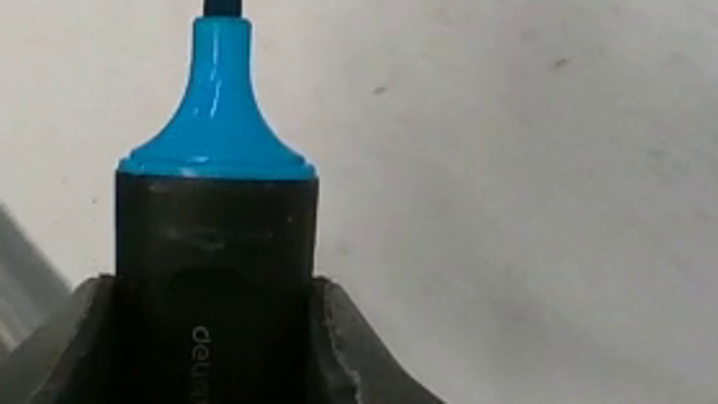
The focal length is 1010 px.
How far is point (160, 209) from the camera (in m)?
0.129
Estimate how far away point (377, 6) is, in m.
0.232
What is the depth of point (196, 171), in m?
0.128
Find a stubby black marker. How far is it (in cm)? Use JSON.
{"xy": [214, 199], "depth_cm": 12.8}
